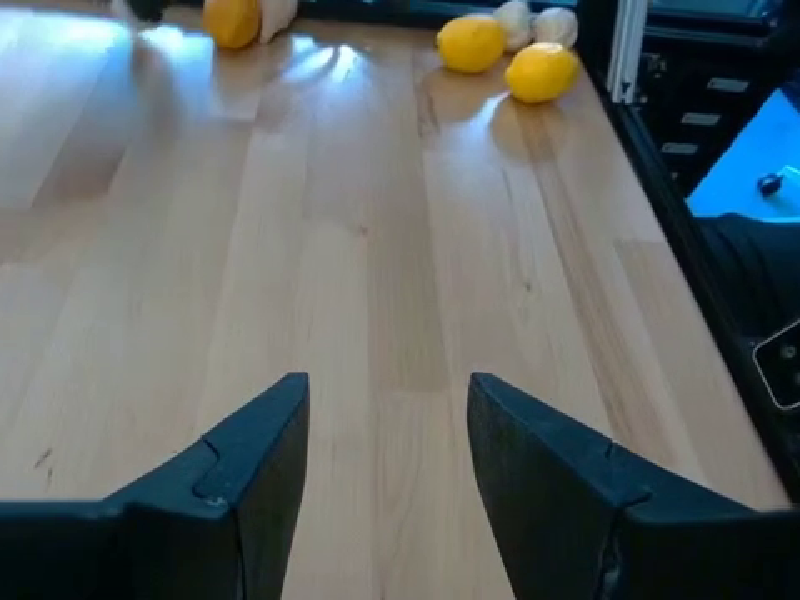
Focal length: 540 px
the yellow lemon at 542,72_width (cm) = 6.1
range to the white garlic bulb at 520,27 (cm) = 52.3
